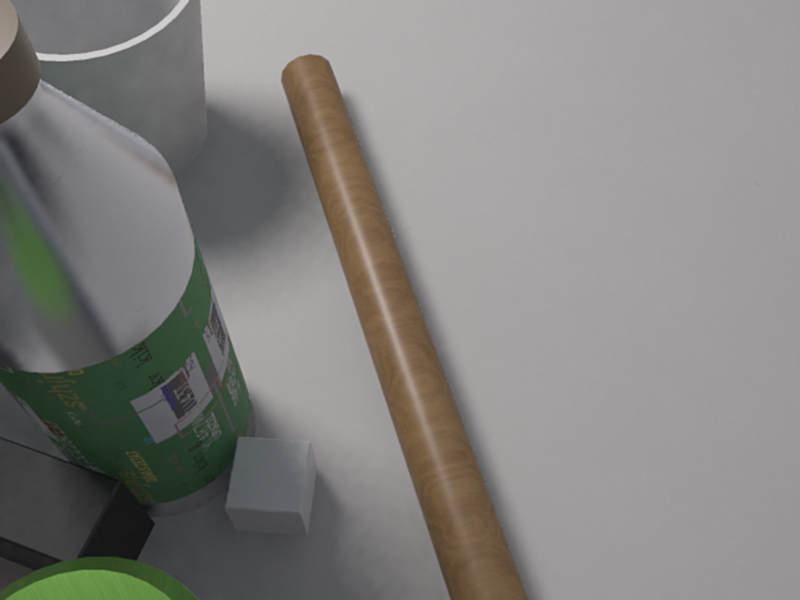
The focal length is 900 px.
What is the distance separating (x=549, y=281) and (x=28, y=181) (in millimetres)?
237

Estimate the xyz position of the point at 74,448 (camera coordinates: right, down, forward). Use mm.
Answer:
(-100, 45, 276)

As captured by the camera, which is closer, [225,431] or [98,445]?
[98,445]

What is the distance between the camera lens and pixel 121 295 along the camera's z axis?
21.5 cm

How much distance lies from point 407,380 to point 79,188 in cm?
15.9

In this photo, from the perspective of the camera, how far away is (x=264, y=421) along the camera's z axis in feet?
1.15

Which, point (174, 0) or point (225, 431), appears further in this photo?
point (174, 0)

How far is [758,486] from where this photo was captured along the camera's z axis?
336 millimetres

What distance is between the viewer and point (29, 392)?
24.1cm

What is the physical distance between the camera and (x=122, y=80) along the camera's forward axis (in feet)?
1.12

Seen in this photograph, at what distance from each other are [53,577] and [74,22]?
0.28 meters

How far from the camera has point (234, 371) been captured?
304mm

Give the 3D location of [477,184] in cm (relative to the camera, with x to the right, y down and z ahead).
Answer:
(3.5, -5.2, 40.9)

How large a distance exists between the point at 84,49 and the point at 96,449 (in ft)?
0.71

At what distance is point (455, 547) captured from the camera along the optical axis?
30.1cm

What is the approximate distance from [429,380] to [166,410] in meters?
0.10

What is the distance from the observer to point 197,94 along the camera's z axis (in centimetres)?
38.8

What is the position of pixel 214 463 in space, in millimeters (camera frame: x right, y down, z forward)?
(-64, 57, 314)

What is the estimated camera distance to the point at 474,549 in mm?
299

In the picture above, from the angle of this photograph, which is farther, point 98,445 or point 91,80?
point 91,80

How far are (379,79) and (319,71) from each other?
1.62 inches

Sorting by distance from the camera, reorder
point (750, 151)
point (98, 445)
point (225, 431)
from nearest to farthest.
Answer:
point (98, 445)
point (225, 431)
point (750, 151)

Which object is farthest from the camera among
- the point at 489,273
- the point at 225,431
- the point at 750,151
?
the point at 750,151
